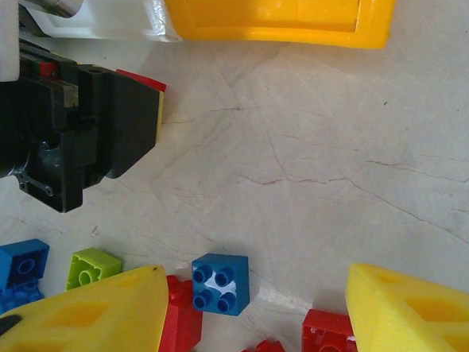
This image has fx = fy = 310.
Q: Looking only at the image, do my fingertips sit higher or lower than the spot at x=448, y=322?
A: The fingertips are higher in the image.
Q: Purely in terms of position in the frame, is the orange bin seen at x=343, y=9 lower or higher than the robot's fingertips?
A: In the frame, the orange bin seen at x=343, y=9 appears higher than the robot's fingertips.
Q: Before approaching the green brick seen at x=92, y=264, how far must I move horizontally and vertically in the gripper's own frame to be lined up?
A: The alignment correction needed for the green brick seen at x=92, y=264 in the end effector's frame is 11.7 cm to the left and 9.3 cm down.
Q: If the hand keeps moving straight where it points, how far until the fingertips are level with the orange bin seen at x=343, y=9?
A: 9.8 cm.
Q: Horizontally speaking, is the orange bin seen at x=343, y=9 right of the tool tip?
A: Yes
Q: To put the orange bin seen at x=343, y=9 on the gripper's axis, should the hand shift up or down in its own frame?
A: For pointing at the orange bin seen at x=343, y=9, the required vertical shift in the end effector's frame is up.
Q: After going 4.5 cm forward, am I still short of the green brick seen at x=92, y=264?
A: Yes
